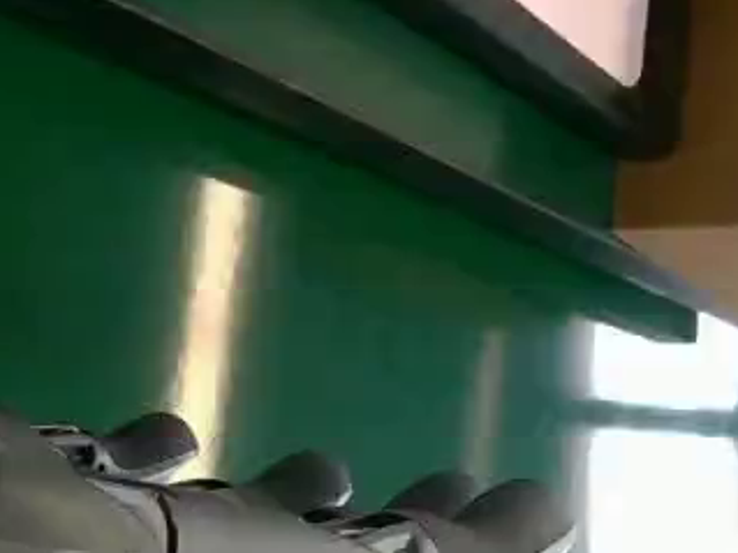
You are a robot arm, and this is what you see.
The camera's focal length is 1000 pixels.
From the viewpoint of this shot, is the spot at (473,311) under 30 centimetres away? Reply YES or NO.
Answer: NO.
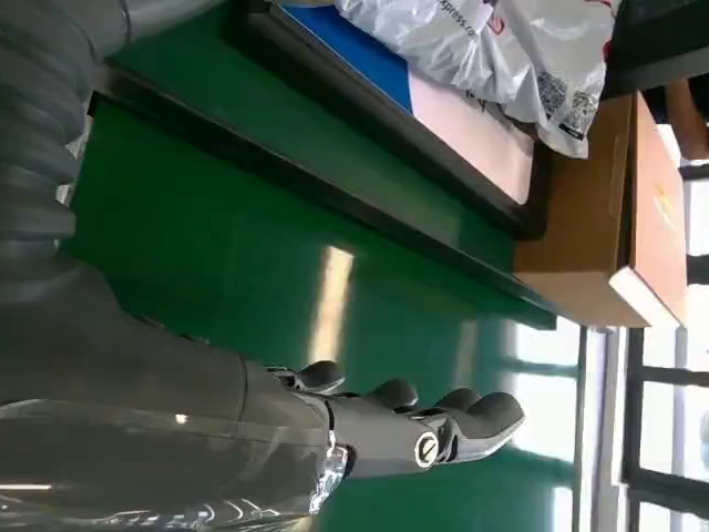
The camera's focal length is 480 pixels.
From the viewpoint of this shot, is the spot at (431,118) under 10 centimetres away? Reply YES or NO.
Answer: NO.
